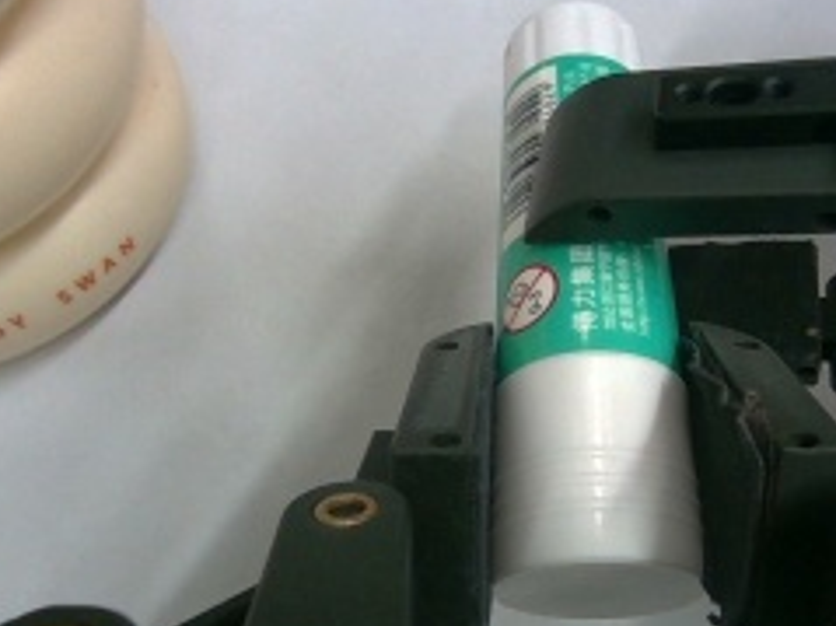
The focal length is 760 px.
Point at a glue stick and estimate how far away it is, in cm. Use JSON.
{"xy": [596, 547], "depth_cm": 7.2}
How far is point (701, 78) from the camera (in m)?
0.087
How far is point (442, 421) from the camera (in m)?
0.073
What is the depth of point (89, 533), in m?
0.144
